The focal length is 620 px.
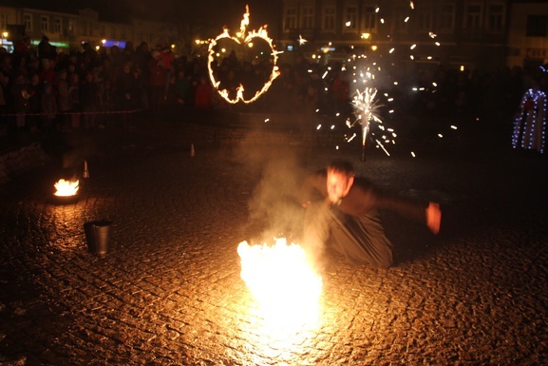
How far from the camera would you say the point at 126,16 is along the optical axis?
7593cm

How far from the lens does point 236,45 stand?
6114cm

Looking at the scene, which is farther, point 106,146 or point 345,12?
point 345,12

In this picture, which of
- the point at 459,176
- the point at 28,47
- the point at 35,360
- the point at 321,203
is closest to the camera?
the point at 35,360

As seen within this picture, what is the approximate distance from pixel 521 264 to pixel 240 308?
3725mm

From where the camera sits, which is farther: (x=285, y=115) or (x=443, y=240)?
(x=285, y=115)

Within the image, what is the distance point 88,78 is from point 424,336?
1392 centimetres

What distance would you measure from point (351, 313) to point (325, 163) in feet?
31.6

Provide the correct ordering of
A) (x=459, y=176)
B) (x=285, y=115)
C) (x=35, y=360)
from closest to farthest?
(x=35, y=360) → (x=459, y=176) → (x=285, y=115)

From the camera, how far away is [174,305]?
601cm

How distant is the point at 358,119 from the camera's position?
68.9 feet

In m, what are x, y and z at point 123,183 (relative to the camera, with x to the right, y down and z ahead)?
(-2.86, 0.02, 11.95)

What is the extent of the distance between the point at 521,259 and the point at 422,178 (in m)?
5.77

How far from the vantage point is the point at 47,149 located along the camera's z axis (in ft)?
49.3

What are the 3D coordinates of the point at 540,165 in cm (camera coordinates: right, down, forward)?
(672, -43, 1561)

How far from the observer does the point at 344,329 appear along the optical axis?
5564 mm

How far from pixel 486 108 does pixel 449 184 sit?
29.7 feet

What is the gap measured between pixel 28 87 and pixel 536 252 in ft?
41.0

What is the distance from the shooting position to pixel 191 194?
11.1 m

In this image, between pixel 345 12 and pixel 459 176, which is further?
pixel 345 12

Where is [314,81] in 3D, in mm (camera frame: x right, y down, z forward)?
(1524, -3782, 23326)

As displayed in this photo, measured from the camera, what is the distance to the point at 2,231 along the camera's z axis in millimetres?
8538

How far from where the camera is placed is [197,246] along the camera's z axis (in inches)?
313
